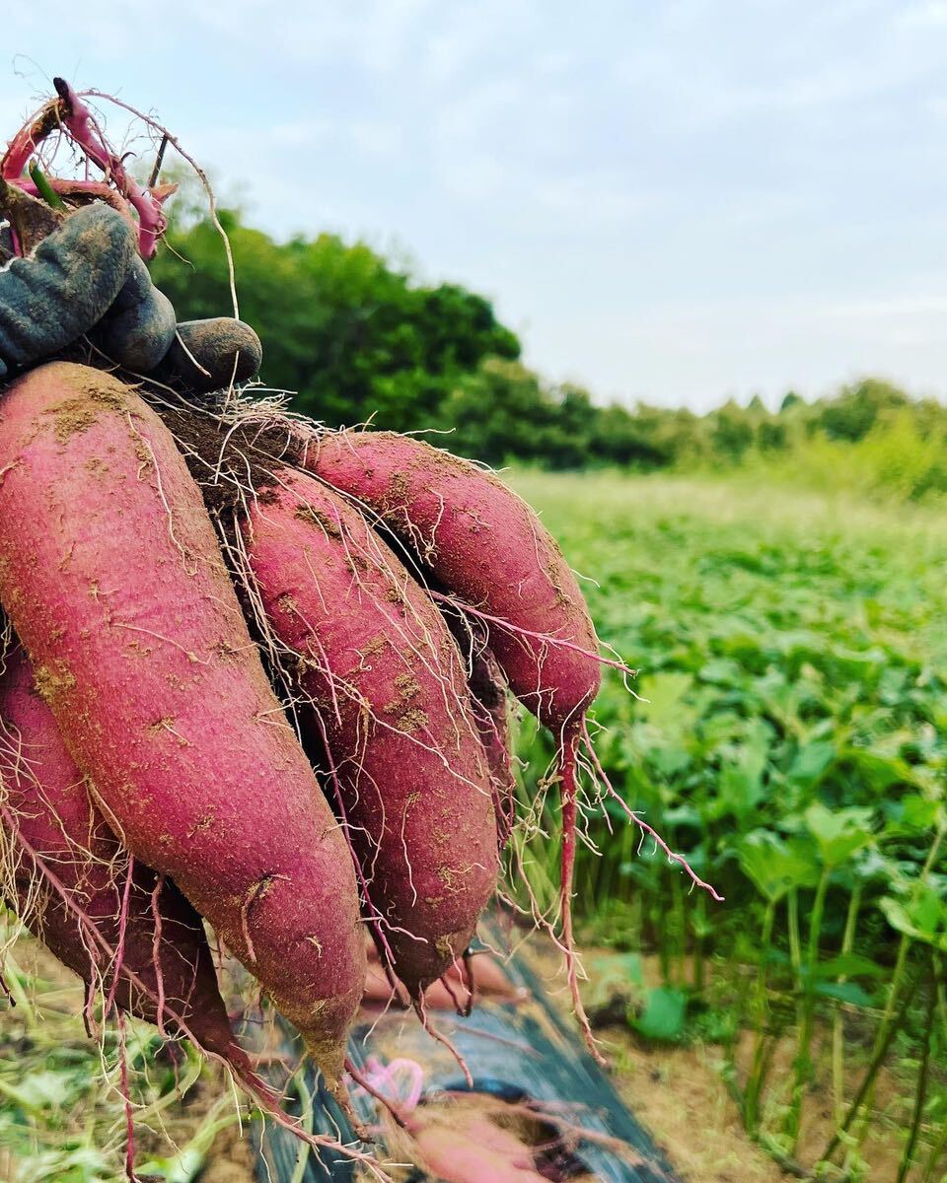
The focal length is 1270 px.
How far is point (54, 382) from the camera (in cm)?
60.3
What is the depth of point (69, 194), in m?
0.649
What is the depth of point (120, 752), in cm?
57.0
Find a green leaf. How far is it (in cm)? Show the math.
Location: (776, 864)
Opposite edges: (738, 847), (817, 879)
Span in the image = √((817 − 738)² + (879 − 847)²) = 85 px
Actual span ≈ 6.6 cm
Depth = focal length × actual span / span in the image = 1270 × 6.6 / 85 = 98.6 cm
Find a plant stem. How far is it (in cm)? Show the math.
Location: (800, 1015)
Opposite edges: (793, 1149), (795, 889)
Span in the image = √((795 − 793)² + (1149 − 889)²) = 260 px
Actual span ≈ 21.1 cm
Depth = focal length × actual span / span in the image = 1270 × 21.1 / 260 = 103.1 cm
